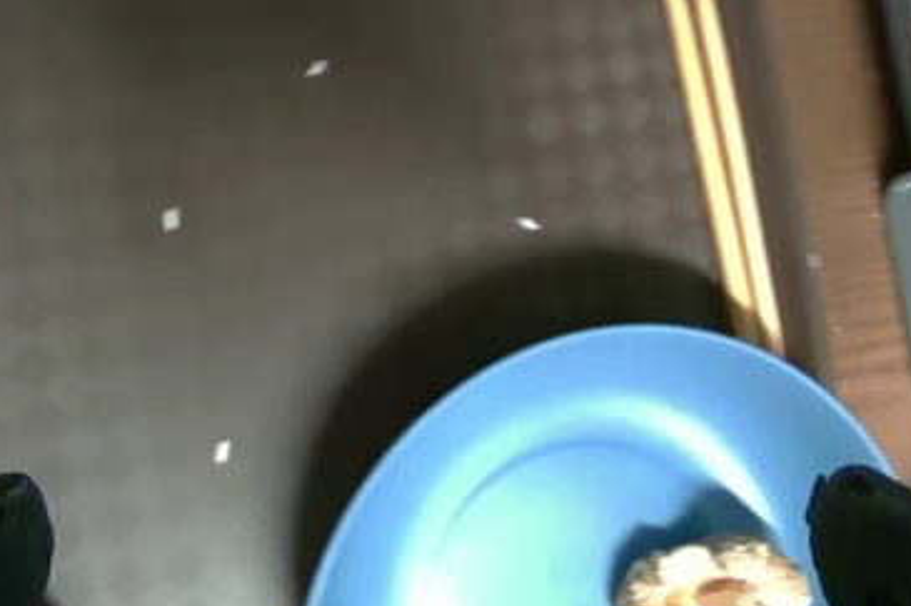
Please report the left/right offset of the black tray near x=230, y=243 from the gripper. Answer in centimeters.
6.5 centimetres to the left.
If we only count the gripper's forward direction, how far is the black tray from the fingertips (centimeters)?
16.3 centimetres.
How distant is the blue plate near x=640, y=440 from the gripper fingertips (centimeters)?
20.3 centimetres.
